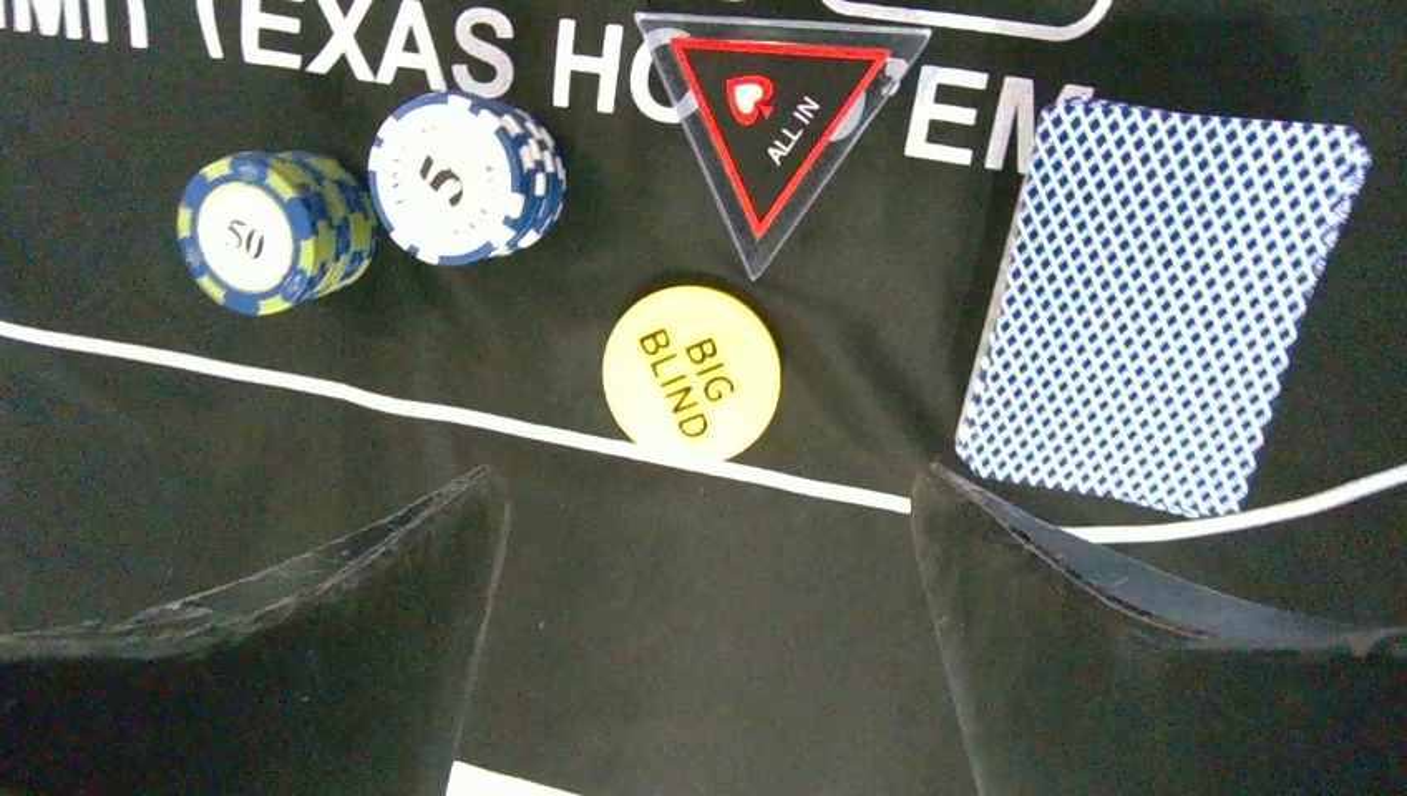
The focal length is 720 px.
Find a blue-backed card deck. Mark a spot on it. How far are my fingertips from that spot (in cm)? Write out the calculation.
Where the fingertips would meet: pixel (706, 484), depth ≈ 14.9 cm
Blue-backed card deck: pixel (1162, 300), depth ≈ 16.2 cm
Forward = object depth − fingertip depth = 16.2 − 14.9 = 1.3 cm
Right of the fingertips ≈ 10.4 cm
Down from the fingertips ≈ -4.0 cm
Distance = √(forward² + right² + down²) = √(1.3² + 10.4² + (-4.0)²) = 11.2 cm
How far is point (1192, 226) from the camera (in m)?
0.157
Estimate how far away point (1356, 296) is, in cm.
17.2
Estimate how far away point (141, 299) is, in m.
0.229
